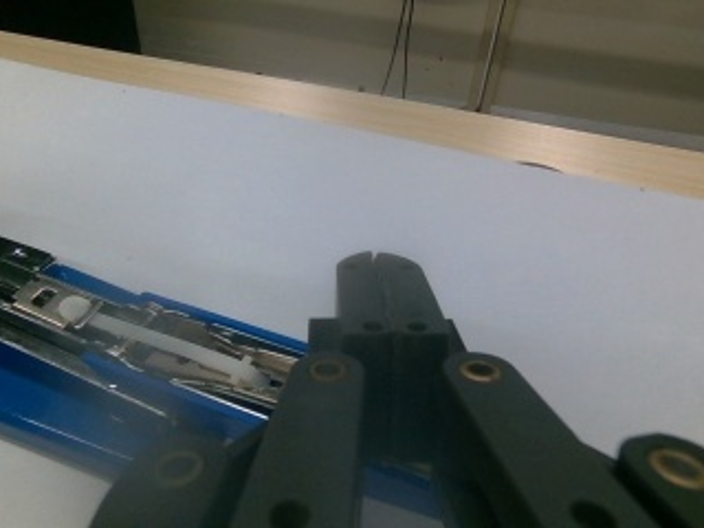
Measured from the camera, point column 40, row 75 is 32 centimeters away.
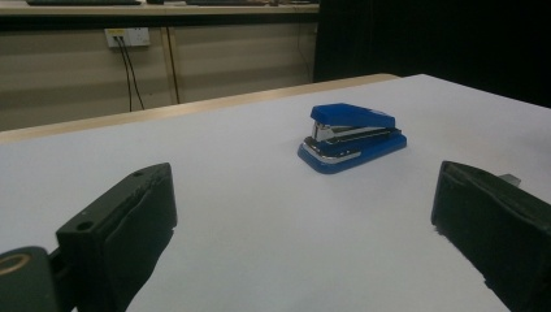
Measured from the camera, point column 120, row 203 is 6 centimeters away.
